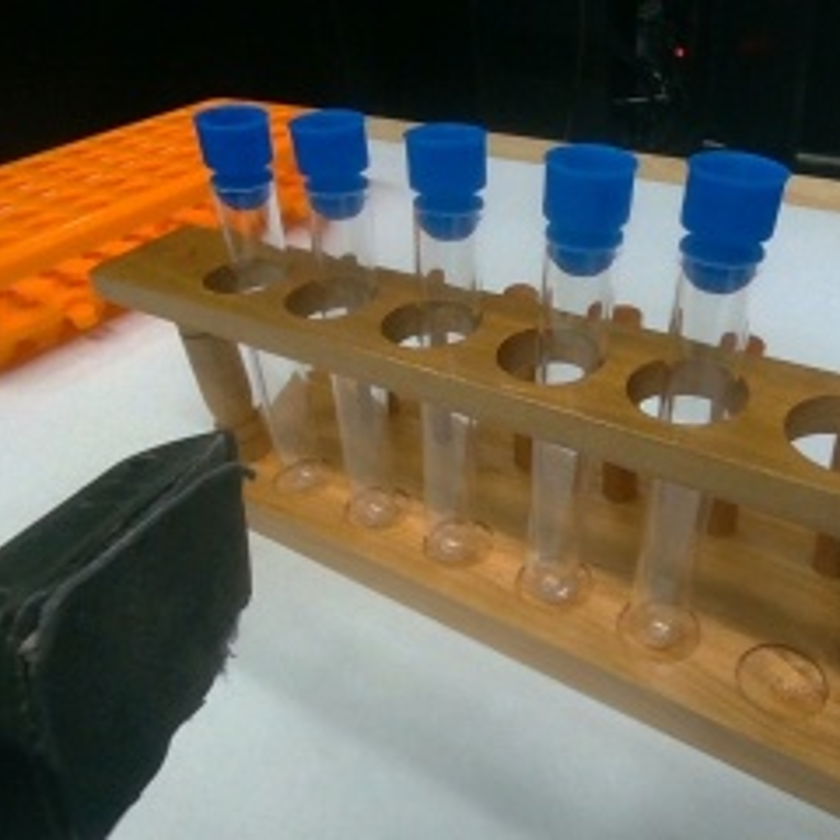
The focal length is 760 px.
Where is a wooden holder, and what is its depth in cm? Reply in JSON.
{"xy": [775, 694], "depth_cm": 17.0}
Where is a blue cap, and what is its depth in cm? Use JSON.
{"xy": [589, 169], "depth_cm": 13.2}
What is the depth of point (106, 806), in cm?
6.3
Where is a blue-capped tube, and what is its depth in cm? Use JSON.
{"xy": [733, 183], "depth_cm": 11.6}
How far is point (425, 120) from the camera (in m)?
1.638
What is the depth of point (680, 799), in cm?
16.8
